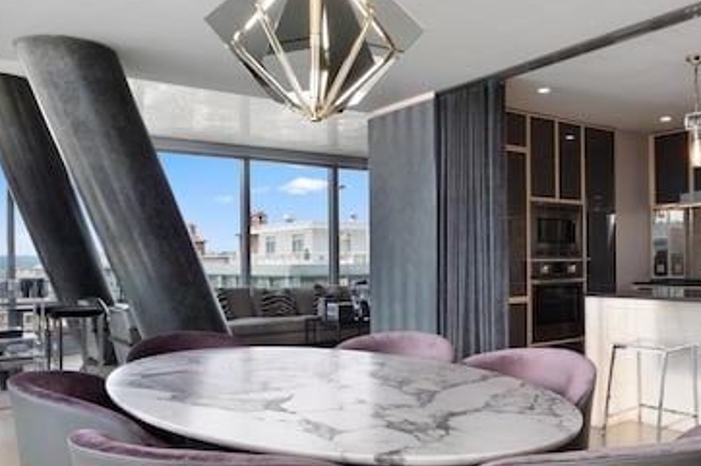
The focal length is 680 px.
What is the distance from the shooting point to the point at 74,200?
705 centimetres

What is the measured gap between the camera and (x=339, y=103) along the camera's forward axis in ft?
8.61

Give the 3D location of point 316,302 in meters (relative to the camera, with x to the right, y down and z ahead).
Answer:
(-0.44, 0.94, 9.10)

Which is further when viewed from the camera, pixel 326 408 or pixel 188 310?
pixel 188 310

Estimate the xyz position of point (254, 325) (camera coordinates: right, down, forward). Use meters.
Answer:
(-1.14, 1.12, 8.22)

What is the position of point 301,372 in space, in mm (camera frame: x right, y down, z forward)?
(-181, 520, 2528)

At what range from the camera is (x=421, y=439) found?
1.55 m

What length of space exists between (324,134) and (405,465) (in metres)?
7.48

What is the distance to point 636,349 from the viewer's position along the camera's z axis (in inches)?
166

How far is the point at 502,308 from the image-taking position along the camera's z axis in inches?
204

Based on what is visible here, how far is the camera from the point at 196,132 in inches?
340

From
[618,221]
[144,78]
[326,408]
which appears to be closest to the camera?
[326,408]

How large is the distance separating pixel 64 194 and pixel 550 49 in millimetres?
4886

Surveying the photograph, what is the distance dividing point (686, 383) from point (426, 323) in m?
2.12

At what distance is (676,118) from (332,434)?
6.03m

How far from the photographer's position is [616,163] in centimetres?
696

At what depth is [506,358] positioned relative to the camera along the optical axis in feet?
8.70

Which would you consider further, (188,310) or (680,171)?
(680,171)

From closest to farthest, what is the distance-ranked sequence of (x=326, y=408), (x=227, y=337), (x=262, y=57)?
1. (x=326, y=408)
2. (x=262, y=57)
3. (x=227, y=337)

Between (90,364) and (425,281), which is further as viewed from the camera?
(90,364)

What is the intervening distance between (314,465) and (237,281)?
851 cm

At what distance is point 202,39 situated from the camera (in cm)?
439

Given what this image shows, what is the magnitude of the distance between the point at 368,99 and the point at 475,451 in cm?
502
